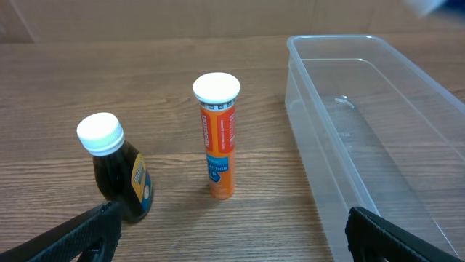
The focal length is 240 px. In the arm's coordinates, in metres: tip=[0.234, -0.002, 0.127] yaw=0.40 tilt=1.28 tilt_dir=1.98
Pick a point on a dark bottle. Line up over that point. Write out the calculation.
Dark bottle: at (123, 180)
Spot straight below the gripper: below the picture
Gap right in the picture ≈ -0.091 m
Gap up in the picture ≈ 0.068 m
Picture right, in the arm's axes = (cos(yaw), sin(yaw)) = (cos(0.40), sin(0.40)) = (0.921, 0.389)
Picture up, in the arm's axes = (-sin(yaw), cos(yaw)) = (-0.389, 0.921)
Move = gap right × picture right + gap up × picture up = -0.091 × (0.921, 0.389) + 0.068 × (-0.389, 0.921) = (-0.110, 0.027) m
New position = tip + move = (0.234, -0.002) + (-0.110, 0.027) = (0.124, 0.025) m
Length of the move = √((-0.110)² + 0.027²) = 0.113 m
Lined up before the move (within 0.02 m)? 0.113 ≥ 0.02, so no
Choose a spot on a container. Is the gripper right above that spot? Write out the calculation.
Container: at (376, 118)
Spot straight below the gripper: below the picture
Gap right in the picture ≈ 0.201 m
Gap up in the picture ≈ 0.209 m
Picture right, in the arm's axes = (cos(yaw), sin(yaw)) = (cos(0.40), sin(0.40)) = (0.921, 0.389)
Picture up, in the arm's axes = (-sin(yaw), cos(yaw)) = (-0.389, 0.921)
Move = gap right × picture right + gap up × picture up = 0.201 × (0.921, 0.389) + 0.209 × (-0.389, 0.921) = (0.104, 0.271) m
New position = tip + move = (0.234, -0.002) + (0.104, 0.271) = (0.338, 0.269) m
Length of the move = √(0.104² + 0.271²) = 0.290 m
Lined up (within 0.02 m)? 0.290 ≥ 0.02, so no
